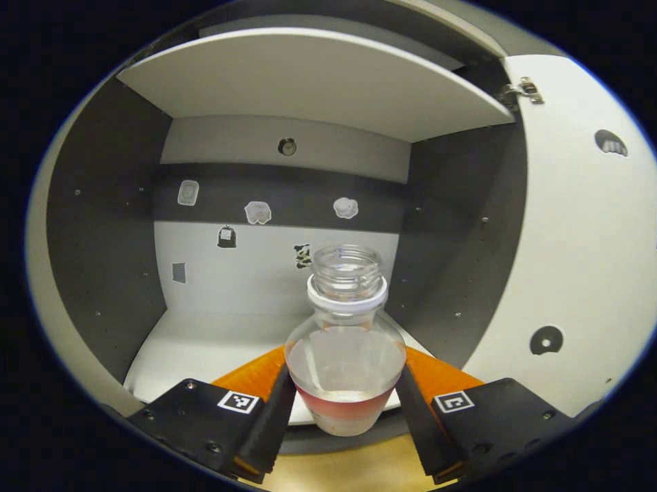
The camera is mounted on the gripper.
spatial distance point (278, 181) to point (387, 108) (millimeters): 225
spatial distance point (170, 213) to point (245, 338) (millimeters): 284
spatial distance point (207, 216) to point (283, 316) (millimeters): 262
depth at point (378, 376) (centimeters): 8.5
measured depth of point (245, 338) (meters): 0.325
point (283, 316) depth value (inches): 16.5
